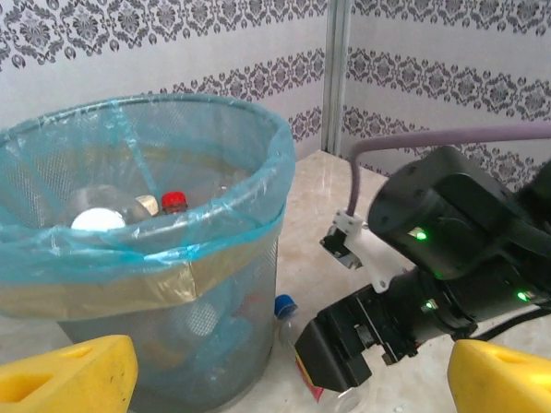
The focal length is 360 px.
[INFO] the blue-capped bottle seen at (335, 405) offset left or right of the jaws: 48 mm to the right
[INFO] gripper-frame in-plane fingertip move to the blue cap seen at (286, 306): 7 mm to the left, then 236 mm down
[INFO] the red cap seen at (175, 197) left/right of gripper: Left
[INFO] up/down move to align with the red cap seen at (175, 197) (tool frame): 98 mm down
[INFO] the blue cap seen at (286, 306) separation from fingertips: 392 mm
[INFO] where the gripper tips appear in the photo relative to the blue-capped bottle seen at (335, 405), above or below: Above
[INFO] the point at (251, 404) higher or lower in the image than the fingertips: Lower
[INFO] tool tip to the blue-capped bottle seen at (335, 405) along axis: 199 mm
